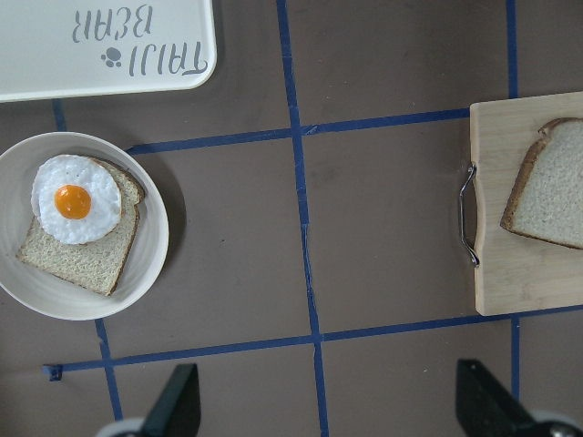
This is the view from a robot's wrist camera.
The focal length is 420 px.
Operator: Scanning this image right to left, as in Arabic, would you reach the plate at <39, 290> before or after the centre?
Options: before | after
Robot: after
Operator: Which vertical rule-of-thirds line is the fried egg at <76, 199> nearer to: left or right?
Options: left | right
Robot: left
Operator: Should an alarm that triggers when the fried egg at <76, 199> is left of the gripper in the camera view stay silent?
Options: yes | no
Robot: no
